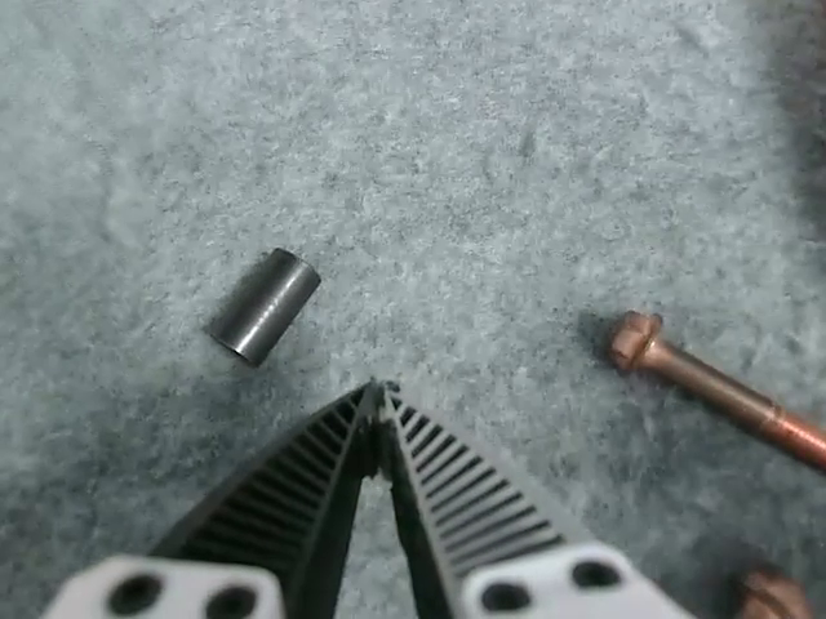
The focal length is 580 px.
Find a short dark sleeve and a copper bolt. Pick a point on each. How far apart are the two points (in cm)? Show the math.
Short dark sleeve: pixel (265, 306), depth ≈ 17.3 cm
Copper bolt: pixel (716, 393), depth ≈ 16.0 cm
Offset across the image ≈ 12.9 cm
Depth offset = 17.3 − 16.0 = 1.3 cm
Straight-line distance = √(offset across the image² + depth offset²) = √(12.9² + 1.3²) = 13.0 cm
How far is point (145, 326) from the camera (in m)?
0.187
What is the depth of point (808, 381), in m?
0.166
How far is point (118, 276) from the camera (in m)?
0.195
